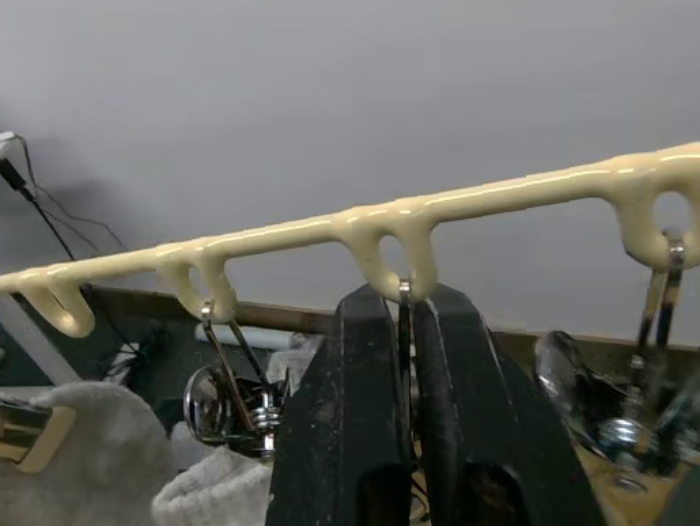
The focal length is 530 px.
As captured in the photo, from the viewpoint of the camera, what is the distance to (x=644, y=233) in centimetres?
8.1

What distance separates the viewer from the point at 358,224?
0.089 metres

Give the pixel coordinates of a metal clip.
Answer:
(405, 306)

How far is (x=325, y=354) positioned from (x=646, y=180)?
5.3 centimetres

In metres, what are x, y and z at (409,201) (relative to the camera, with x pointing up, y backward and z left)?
(0.010, -0.088, -0.010)

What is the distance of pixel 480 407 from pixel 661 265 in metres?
0.045

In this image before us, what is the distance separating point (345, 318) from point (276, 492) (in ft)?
0.093

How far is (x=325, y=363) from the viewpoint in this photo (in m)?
0.074

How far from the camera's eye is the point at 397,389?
0.069 metres

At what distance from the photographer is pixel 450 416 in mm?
66

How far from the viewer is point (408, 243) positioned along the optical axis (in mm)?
88

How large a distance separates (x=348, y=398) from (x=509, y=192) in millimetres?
40

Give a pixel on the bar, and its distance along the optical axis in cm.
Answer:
(515, 197), 8.1 cm

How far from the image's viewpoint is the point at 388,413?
0.065 metres

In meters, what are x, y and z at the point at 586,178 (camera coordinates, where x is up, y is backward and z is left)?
(0.013, -0.079, -0.036)

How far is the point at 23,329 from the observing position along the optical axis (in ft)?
3.388
